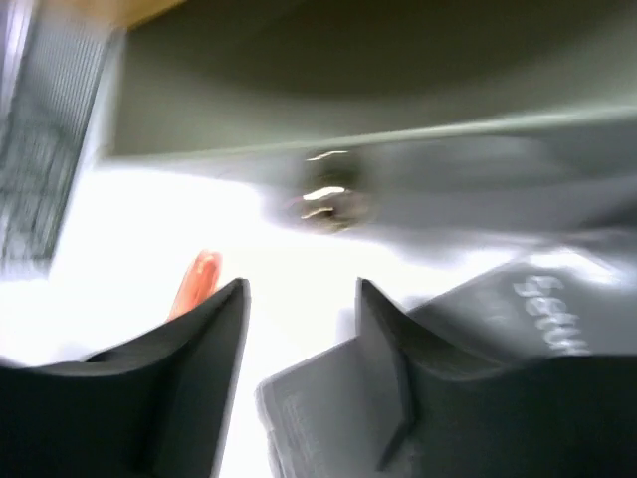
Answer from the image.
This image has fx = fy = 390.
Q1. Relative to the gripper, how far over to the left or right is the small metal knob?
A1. 11 millimeters to the right.

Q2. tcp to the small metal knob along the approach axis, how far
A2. 9 millimeters.

